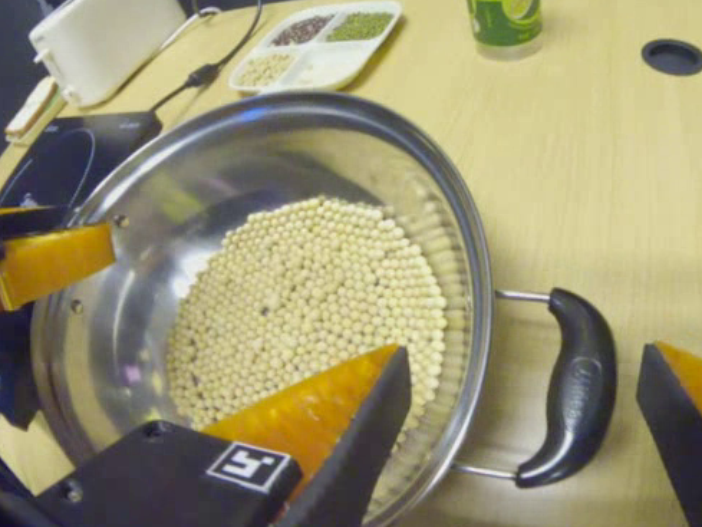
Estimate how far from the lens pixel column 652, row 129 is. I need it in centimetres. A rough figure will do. I'd say 24 centimetres.
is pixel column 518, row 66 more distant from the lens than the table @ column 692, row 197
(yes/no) yes
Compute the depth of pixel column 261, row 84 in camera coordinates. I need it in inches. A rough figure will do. I'd say 16 inches.
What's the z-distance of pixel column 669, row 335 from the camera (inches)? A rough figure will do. Looks like 7 inches.
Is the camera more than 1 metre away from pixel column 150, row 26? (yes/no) no
